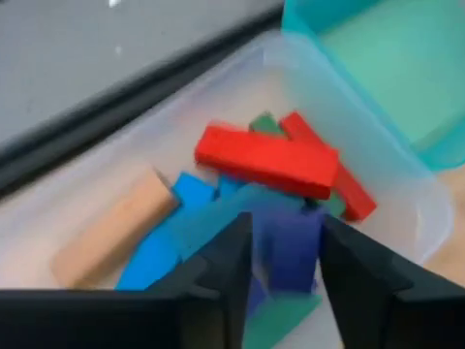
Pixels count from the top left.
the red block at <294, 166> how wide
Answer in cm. 2.6 cm
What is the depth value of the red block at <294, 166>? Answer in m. 0.159 m
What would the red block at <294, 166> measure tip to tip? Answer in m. 0.076 m
